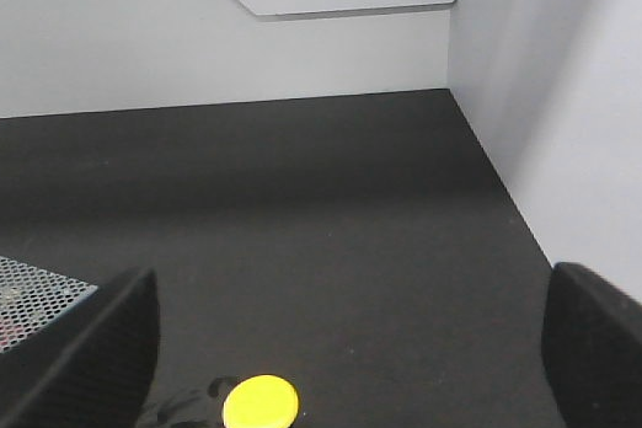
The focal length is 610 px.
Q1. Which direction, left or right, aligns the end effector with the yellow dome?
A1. Should be left.

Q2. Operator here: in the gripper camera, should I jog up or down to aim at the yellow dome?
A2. That's a move down.

